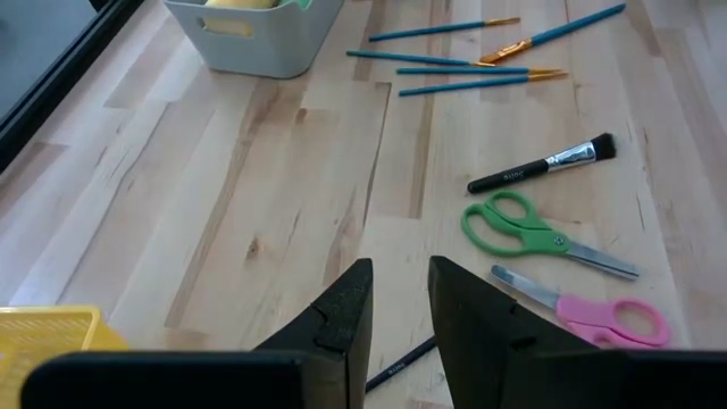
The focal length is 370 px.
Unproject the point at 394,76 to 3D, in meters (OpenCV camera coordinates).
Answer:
(0.029, -0.136, 0.381)

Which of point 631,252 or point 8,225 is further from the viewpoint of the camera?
point 8,225

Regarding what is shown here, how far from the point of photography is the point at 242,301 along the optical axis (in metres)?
0.270

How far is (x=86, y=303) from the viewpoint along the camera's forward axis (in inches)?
10.96

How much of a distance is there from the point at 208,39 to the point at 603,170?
1.274ft

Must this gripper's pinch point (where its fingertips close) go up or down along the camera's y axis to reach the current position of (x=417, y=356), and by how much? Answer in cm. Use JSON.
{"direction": "down", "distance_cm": 7.8}

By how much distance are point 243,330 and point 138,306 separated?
0.087 m

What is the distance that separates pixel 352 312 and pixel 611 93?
384mm

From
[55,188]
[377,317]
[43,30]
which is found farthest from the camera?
[43,30]

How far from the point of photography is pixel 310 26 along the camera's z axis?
0.374 m

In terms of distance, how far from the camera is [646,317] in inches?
9.46

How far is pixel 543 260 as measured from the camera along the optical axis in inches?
10.52

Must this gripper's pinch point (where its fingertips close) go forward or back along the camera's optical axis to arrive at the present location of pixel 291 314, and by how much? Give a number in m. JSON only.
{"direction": "forward", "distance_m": 0.153}

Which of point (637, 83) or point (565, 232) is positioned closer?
point (565, 232)

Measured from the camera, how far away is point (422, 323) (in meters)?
0.252

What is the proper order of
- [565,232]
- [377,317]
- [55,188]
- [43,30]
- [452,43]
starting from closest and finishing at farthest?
[377,317]
[565,232]
[55,188]
[452,43]
[43,30]

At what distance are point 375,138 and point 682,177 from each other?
0.254 metres

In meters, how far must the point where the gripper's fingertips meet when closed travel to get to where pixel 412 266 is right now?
0.168

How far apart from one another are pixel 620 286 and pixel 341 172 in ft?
0.747

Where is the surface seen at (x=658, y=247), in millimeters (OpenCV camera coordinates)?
(212, 28, 266)

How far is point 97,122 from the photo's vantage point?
1.255ft

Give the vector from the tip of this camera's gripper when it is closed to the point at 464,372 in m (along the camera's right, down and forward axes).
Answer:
(0.011, 0.016, -0.032)

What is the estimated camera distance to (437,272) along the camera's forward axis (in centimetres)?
9.4

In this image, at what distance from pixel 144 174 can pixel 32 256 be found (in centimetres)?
10.8

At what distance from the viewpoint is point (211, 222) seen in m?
0.308

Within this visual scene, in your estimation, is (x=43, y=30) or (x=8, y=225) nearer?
(x=8, y=225)

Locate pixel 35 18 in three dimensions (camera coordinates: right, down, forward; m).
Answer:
(-1.935, -1.108, 2.138)
